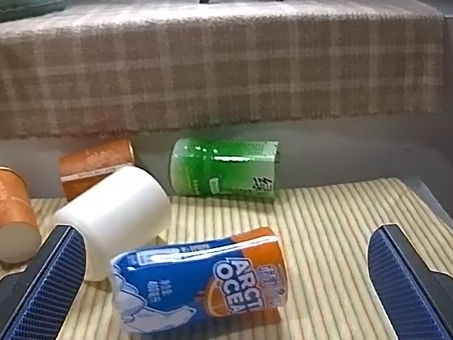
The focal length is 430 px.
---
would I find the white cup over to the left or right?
left
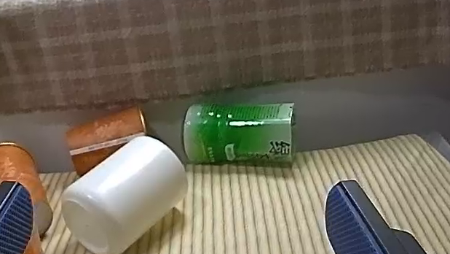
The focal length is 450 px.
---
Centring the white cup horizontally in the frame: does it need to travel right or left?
right
